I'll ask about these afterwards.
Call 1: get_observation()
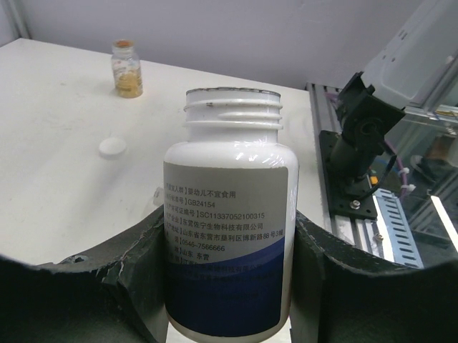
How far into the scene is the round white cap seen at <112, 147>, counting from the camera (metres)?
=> 0.435 m
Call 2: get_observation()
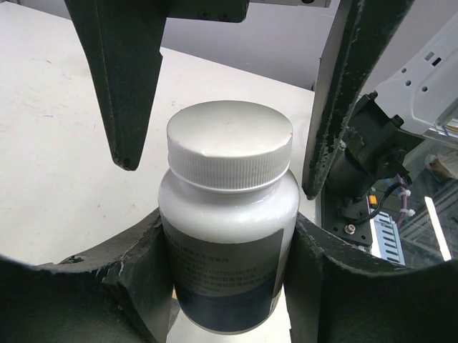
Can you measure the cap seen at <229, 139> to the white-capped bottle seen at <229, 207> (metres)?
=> 0.020 m
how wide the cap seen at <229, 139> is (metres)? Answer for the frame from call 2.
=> 0.035 m
